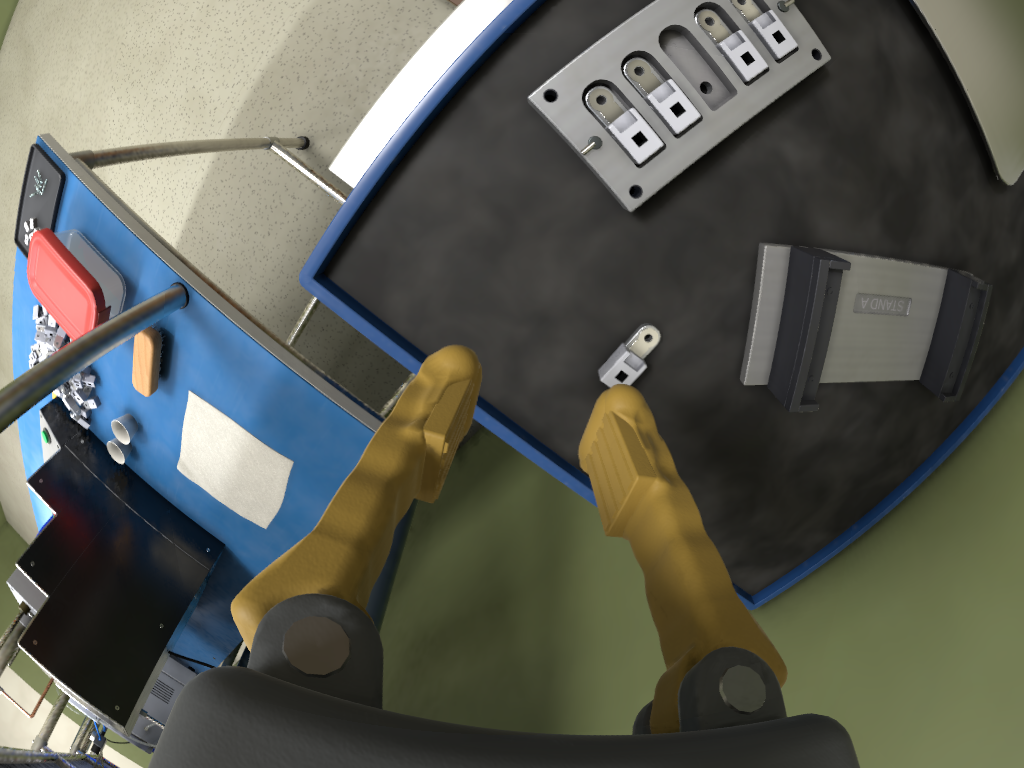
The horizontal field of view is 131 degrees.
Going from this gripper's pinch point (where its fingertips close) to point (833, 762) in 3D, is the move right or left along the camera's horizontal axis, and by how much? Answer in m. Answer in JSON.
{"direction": "right", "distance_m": 0.034}

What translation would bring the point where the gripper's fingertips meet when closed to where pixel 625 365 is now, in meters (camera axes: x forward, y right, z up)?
(0.095, 0.054, 0.017)

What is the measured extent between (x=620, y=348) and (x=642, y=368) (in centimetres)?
1.6

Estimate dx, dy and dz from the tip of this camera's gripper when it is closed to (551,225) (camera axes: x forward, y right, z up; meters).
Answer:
(0.075, 0.013, 0.086)

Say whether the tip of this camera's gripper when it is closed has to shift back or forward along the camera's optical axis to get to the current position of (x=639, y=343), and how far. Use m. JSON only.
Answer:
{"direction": "forward", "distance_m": 0.097}

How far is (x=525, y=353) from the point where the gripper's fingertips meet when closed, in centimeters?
11.1

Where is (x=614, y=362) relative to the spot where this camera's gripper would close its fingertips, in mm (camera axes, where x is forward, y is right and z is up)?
(97, 48, 19)

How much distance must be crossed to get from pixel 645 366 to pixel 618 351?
0.055ft

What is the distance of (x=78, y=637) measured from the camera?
0.318 meters

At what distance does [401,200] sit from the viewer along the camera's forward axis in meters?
0.206

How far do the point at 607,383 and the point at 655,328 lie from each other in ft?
0.129

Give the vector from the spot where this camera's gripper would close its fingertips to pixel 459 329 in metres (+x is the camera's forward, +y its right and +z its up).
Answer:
(0.103, -0.035, 0.037)

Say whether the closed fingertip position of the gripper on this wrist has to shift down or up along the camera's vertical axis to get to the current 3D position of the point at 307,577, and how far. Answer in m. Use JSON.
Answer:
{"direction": "down", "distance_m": 0.022}

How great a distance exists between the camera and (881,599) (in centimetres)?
24.8

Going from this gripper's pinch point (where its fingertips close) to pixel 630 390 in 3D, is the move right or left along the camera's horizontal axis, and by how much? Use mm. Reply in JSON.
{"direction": "right", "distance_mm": 28}

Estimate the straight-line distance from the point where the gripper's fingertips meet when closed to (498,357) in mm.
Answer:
113

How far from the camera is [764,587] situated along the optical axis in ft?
1.123

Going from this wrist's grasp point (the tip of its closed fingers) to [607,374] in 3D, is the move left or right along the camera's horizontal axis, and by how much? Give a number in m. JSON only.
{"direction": "right", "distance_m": 0.044}

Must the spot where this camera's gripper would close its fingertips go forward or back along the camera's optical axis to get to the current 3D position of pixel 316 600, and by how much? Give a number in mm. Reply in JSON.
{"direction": "back", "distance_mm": 82}

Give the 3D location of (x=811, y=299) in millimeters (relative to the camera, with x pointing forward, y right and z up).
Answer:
(182, 147, 41)
